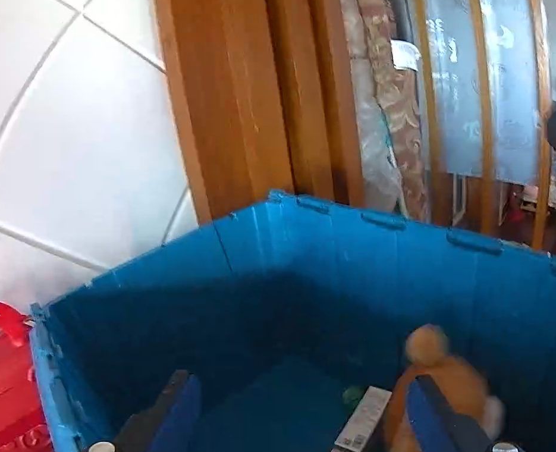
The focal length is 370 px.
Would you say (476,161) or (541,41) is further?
(476,161)

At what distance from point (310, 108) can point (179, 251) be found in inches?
18.80

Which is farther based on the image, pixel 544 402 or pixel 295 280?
pixel 295 280

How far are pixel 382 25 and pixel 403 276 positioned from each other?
891mm

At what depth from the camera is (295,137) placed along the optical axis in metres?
0.798

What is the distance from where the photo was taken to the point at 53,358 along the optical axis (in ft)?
0.838

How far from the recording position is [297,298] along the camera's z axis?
0.572 m

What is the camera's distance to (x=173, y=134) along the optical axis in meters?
0.737

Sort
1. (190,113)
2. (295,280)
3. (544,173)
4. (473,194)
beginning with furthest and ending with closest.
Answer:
1. (473,194)
2. (544,173)
3. (190,113)
4. (295,280)

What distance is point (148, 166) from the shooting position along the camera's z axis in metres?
0.708

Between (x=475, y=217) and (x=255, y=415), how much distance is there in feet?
4.288

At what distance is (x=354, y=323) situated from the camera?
48.6 cm

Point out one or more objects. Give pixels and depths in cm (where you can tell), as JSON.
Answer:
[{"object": "brown plush bear", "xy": [444, 386]}, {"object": "white packet", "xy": [361, 416]}, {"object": "blue plastic crate", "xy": [361, 297], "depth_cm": 46.4}]

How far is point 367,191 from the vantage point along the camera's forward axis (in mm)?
1007

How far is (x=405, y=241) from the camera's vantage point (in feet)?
1.279

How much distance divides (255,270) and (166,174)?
32.0 cm

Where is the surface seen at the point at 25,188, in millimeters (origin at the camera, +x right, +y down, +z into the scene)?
(-443, -84, 531)

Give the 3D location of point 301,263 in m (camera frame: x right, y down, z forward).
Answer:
(0.035, 0.056, 0.543)
